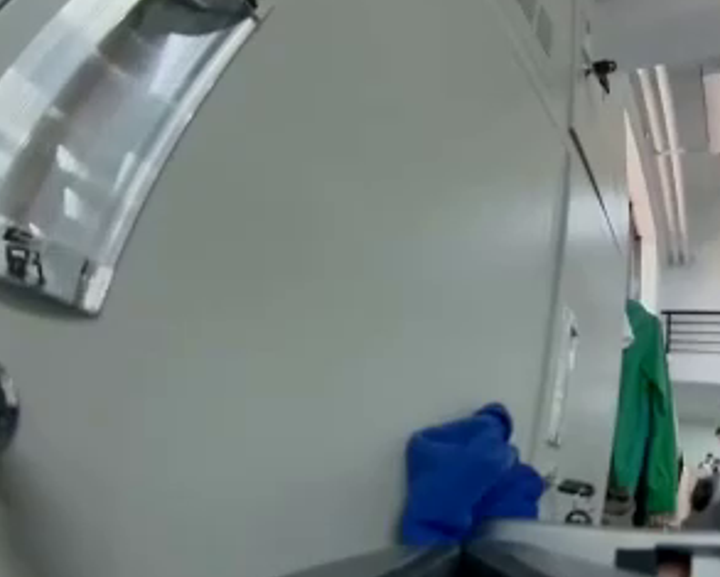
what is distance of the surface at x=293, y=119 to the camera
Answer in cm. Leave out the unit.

11.5

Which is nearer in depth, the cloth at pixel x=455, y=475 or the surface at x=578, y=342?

cloth at pixel x=455, y=475

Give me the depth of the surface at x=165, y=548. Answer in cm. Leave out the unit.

7.6

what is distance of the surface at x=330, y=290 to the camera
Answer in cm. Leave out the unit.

12.0

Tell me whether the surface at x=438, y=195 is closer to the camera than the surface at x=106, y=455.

no

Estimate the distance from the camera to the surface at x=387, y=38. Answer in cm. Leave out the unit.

14.6

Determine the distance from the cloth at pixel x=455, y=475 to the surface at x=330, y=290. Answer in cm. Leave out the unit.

8.3

